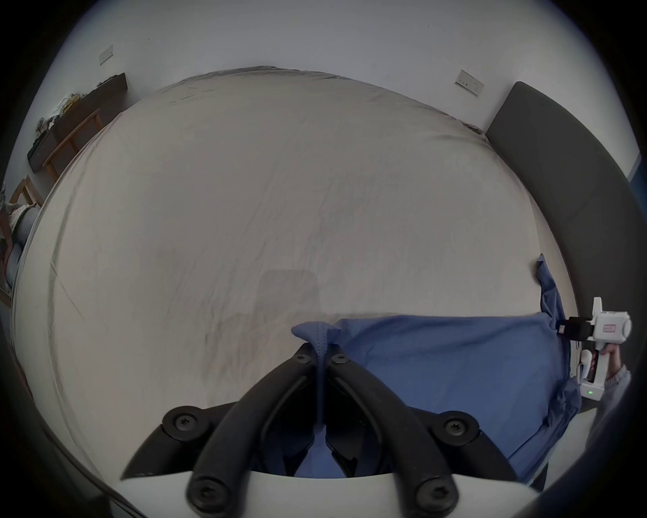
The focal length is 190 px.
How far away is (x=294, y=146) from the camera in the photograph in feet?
0.83

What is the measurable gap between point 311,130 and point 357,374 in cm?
35.5

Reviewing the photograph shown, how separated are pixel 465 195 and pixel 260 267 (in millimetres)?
366

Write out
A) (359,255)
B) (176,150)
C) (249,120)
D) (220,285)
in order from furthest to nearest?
(249,120) > (176,150) > (359,255) > (220,285)

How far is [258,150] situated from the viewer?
23.9cm

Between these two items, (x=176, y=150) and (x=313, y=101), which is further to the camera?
(x=313, y=101)

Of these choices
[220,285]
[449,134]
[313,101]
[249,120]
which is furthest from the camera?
[449,134]

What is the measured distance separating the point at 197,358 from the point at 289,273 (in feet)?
0.35

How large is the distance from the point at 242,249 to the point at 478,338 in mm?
266

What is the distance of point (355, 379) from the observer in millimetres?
71

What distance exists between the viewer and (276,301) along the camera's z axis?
0.494 ft

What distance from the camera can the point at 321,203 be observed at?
0.21 meters

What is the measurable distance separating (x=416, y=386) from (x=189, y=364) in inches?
7.48

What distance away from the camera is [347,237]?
191 mm

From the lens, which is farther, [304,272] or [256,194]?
[256,194]

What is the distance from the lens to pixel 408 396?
0.417ft

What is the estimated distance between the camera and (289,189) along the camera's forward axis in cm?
20.9

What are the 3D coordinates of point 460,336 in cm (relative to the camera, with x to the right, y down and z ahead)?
(14.1, 7.9, 15.6)

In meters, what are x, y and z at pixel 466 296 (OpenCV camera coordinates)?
(0.168, 0.043, 0.183)

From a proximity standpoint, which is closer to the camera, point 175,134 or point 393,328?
point 393,328

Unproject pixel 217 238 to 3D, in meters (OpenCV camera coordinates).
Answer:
(-0.102, -0.021, 0.167)

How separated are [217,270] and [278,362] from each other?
93mm

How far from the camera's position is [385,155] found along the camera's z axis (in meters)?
0.28
